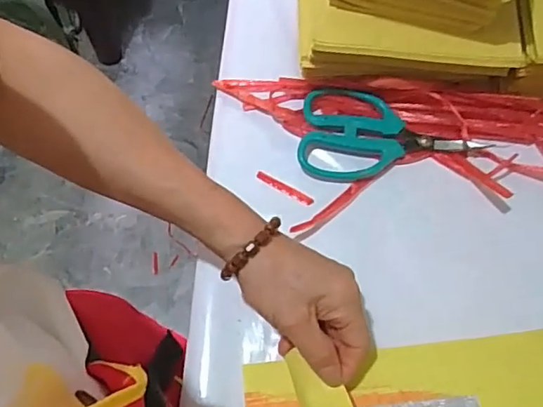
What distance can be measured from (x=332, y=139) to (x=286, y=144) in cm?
4.2

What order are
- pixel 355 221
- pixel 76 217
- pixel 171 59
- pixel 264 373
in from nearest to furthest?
pixel 264 373
pixel 355 221
pixel 76 217
pixel 171 59

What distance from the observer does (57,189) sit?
1408 mm

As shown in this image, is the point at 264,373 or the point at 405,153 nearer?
the point at 264,373

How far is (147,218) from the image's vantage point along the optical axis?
1.386 m

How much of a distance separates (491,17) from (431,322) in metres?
0.231

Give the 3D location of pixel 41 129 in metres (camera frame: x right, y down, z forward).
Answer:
(-0.134, -0.043, 0.314)

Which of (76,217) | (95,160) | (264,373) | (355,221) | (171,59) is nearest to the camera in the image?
(95,160)

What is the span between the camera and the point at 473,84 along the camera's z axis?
0.447 m

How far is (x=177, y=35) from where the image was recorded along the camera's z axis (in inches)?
65.46

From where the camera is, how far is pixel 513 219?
432mm

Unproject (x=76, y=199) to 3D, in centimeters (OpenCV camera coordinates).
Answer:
(-50.5, -1.0, 140.3)

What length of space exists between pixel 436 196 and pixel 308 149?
0.112m

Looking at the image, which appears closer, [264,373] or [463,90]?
[264,373]

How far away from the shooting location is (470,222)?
0.436 m

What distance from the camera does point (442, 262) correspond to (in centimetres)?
42.9

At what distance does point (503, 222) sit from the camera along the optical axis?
434mm

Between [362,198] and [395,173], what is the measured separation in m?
0.036

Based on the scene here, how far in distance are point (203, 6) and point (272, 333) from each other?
1.490 metres

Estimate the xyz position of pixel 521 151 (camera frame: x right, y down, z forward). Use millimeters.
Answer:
(209, -44, 452)

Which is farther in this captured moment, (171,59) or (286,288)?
(171,59)

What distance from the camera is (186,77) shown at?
1.616m

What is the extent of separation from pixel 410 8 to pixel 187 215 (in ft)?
0.755
